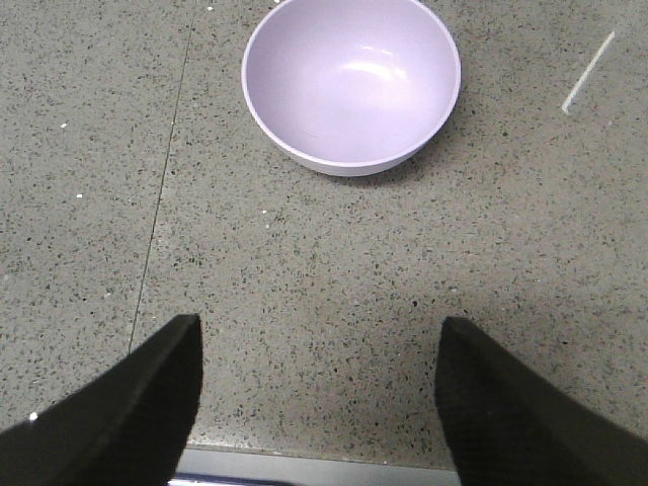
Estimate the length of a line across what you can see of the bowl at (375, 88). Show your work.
Actual span: about 13.0 cm
Opposite edges: (242, 88), (459, 88)
Span in the image = 459 - 242 = 217 px
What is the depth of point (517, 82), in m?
0.372
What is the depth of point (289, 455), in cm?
29.2
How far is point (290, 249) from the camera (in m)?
0.332
